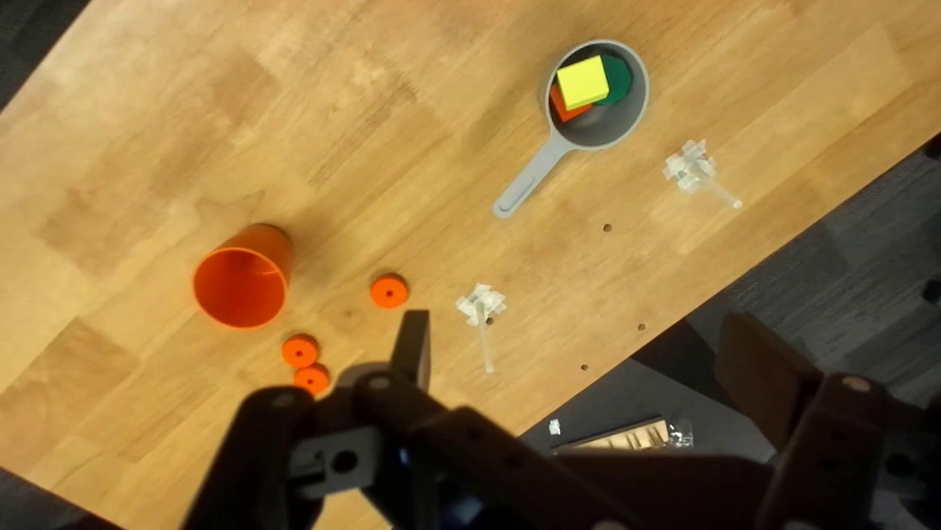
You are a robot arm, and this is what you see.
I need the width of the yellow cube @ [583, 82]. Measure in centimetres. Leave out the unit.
3.6
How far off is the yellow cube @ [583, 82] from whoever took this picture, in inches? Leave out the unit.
16.6
